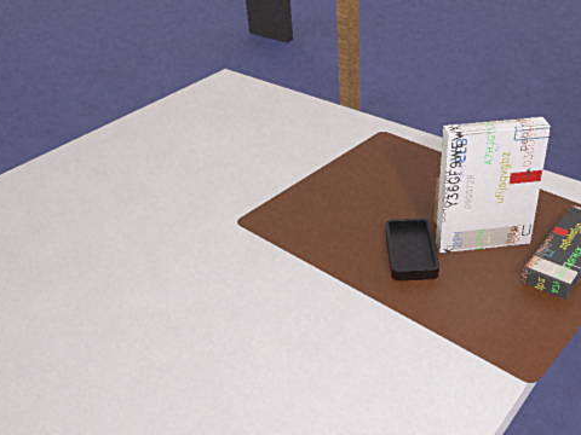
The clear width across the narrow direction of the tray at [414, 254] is 4 cm.
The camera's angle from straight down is 54 deg.
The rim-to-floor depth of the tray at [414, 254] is 1 cm.
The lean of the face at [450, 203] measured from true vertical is 0 deg.
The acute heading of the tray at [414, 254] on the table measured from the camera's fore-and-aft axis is 5 deg.
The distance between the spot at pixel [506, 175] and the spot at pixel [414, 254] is 13 cm.
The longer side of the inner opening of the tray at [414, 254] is 9 cm.
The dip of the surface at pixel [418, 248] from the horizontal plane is 0 deg.
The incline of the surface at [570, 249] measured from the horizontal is 0 deg.
